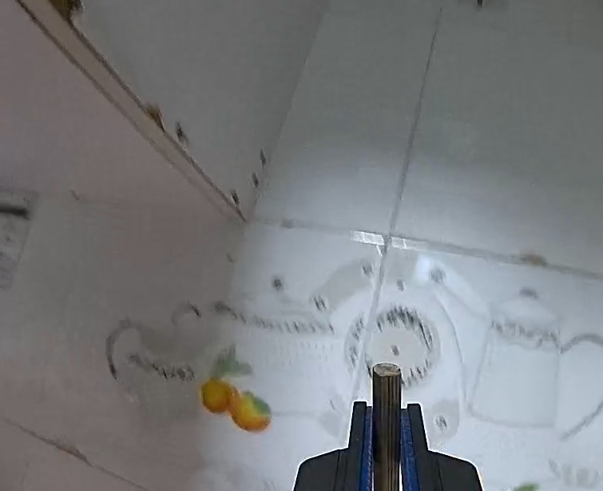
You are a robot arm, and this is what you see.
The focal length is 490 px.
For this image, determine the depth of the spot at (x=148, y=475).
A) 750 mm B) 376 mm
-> B
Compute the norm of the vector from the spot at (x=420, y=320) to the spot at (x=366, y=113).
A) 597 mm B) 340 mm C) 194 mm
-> C
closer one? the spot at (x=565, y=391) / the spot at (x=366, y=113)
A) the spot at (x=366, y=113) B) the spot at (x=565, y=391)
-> B
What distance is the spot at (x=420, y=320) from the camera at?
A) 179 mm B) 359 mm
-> B
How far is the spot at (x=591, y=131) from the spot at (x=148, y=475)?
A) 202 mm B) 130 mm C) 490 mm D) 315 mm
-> C
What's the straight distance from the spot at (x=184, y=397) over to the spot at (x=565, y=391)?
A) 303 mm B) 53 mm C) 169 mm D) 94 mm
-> A
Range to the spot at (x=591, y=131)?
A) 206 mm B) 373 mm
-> B
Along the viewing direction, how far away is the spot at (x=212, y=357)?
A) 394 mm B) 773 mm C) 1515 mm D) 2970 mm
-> A
